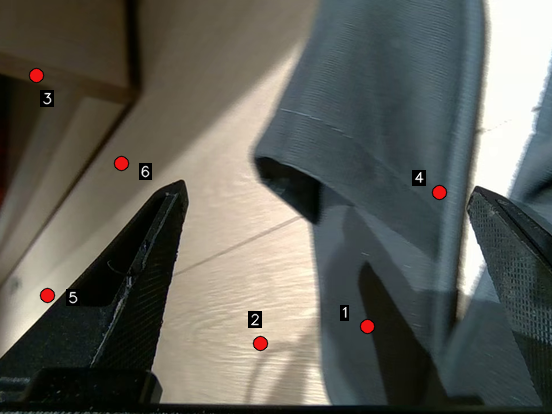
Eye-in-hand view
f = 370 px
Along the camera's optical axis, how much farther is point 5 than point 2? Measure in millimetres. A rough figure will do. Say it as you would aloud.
Six hundred nineteen millimetres

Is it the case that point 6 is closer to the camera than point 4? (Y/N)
N

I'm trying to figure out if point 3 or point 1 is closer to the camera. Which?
Point 1

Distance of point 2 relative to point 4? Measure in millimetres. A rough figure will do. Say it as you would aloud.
One hundred seventy-six millimetres

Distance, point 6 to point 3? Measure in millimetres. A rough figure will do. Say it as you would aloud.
One hundred sixty-five millimetres

